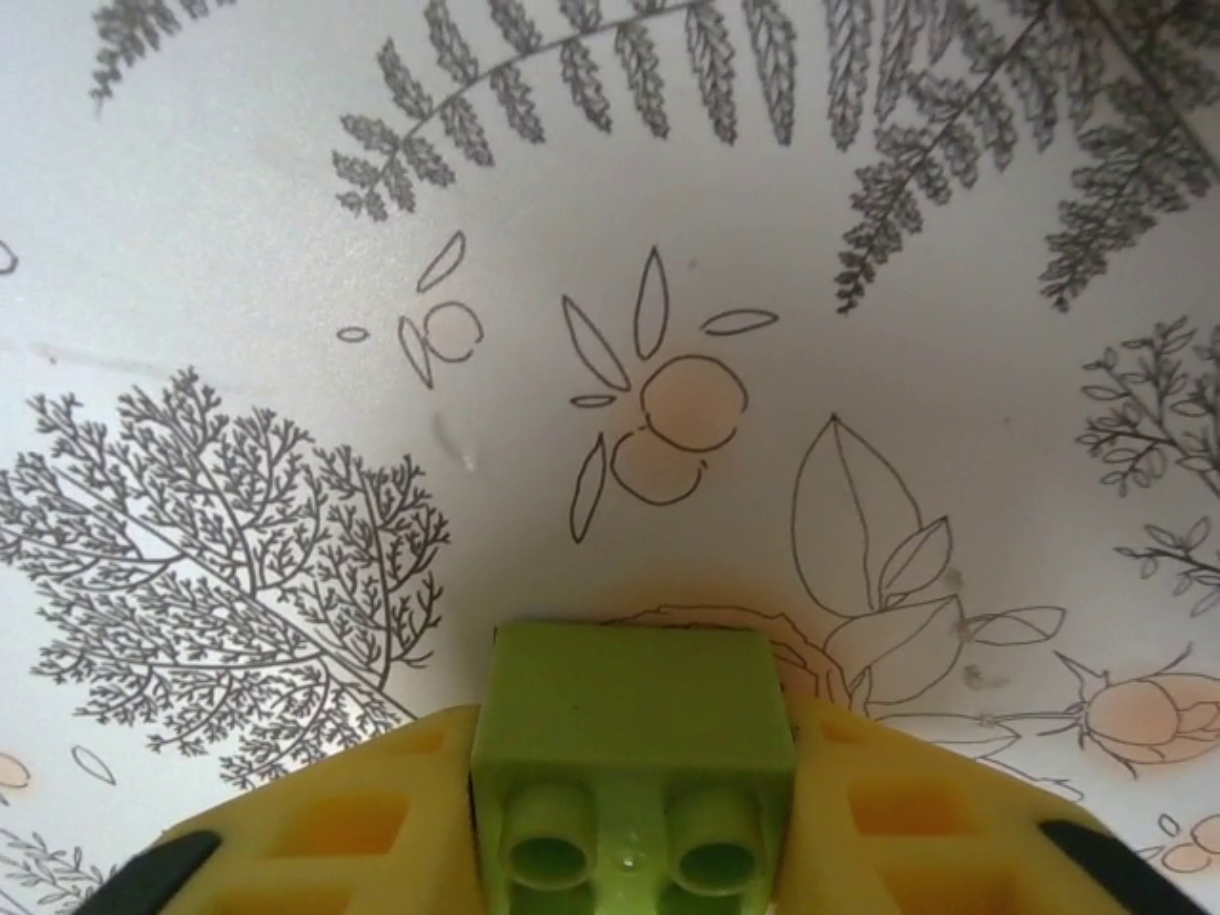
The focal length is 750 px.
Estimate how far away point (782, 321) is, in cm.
6.9
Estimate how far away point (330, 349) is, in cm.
7.3
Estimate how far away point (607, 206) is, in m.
0.07
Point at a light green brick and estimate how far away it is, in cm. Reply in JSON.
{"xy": [633, 761], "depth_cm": 7.3}
